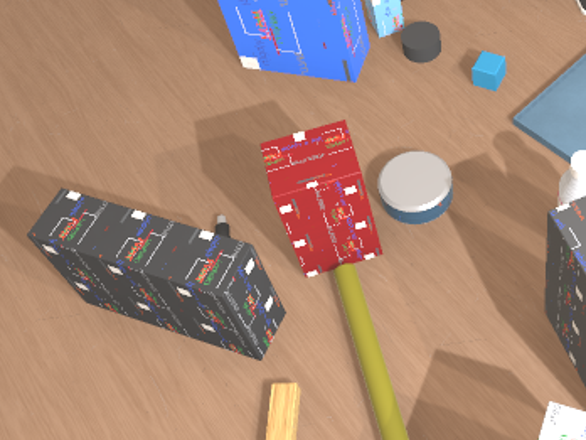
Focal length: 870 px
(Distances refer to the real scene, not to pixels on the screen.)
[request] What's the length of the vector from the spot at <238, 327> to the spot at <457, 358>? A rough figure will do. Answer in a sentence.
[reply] The segment joining the spot at <238, 327> and the spot at <457, 358> has a length of 22 centimeters.
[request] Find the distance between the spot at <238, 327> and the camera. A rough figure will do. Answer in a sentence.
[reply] Seen from the camera, the spot at <238, 327> lies at a depth of 88 centimeters.
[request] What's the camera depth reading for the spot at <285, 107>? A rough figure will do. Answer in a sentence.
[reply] From the lens, the spot at <285, 107> is about 113 centimeters away.
